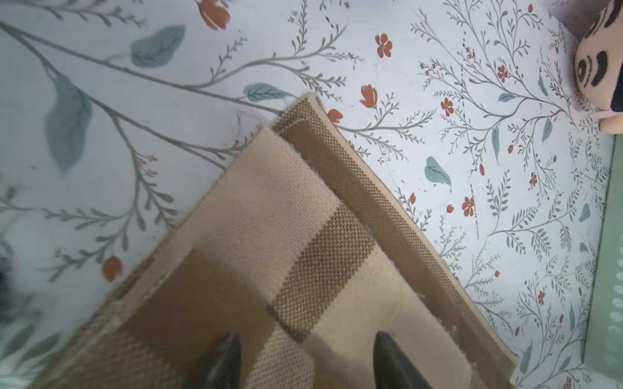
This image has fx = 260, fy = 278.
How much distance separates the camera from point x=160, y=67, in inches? About 4.7 inches.
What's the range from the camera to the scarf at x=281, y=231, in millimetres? About 130 millimetres.
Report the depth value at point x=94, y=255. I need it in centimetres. About 10.6 centimetres.
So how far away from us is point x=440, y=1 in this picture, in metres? About 0.198 metres.
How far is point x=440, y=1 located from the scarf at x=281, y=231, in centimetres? About 20.4 centimetres.
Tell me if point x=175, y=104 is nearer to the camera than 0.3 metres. Yes.
